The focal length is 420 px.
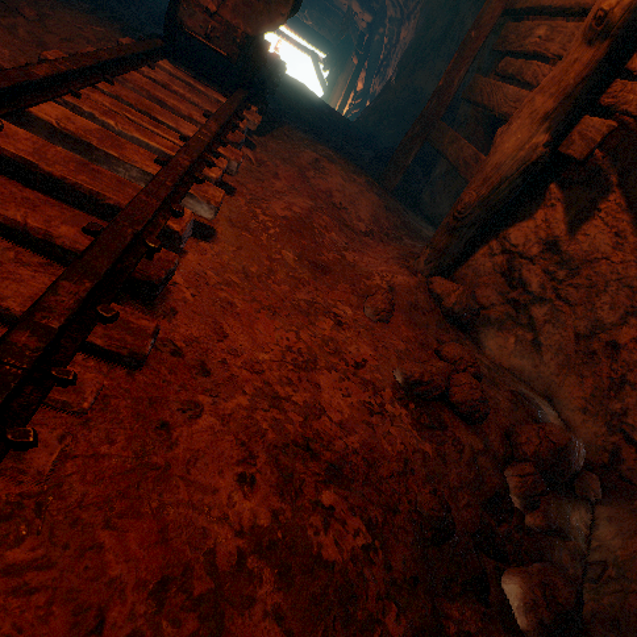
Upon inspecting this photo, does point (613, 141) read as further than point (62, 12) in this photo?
No

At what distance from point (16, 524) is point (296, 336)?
1340mm

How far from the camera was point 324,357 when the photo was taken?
2.01 m

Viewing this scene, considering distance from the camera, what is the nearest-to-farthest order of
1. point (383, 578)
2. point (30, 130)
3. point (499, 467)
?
point (383, 578) < point (499, 467) < point (30, 130)

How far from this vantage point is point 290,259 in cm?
270

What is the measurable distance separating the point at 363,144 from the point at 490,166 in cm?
547

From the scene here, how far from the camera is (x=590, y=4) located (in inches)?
121

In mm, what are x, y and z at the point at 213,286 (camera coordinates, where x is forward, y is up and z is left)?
(2005, 137, 477)

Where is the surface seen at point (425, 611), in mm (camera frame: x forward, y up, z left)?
(1226, -925, -339)

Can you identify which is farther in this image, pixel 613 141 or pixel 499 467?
pixel 613 141

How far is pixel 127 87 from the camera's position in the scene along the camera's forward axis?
3.04 m

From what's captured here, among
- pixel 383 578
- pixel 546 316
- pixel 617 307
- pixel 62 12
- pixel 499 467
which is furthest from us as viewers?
pixel 62 12

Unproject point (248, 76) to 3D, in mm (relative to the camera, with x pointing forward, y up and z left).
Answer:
(4061, 2139, 614)

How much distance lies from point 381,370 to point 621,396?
1369 mm

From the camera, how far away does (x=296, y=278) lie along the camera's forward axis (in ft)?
8.45

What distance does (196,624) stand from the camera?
2.64 feet

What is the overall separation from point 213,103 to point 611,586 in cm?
403

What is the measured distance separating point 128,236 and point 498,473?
1.85m

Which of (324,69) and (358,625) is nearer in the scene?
(358,625)

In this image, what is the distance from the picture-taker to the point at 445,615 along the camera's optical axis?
4.17 feet

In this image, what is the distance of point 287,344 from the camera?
1934 mm

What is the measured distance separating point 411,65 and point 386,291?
7.02m

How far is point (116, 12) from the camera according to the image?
590 cm
